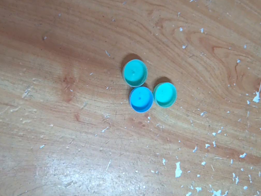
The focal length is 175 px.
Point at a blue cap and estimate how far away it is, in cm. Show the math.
Location: (140, 99)
Edge pixels: (132, 90), (150, 108)
Size in pixels = sqrt((150 - 132)^2 + (108 - 90)^2) = 25 px
True size ≈ 2.8 cm
Depth = focal length * true size / size in pixels = 175 * 2.8 / 25 = 19.6 cm
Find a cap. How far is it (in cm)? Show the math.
Location: (165, 94)
Edge pixels: (162, 82), (168, 107)
Size in pixels = sqrt((168 - 162)^2 + (107 - 82)^2) = 26 px
True size ≈ 2.8 cm
Depth = focal length * true size / size in pixels = 175 * 2.8 / 26 = 18.8 cm
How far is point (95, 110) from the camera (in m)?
0.19
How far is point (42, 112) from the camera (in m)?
0.17
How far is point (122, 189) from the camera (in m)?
0.21
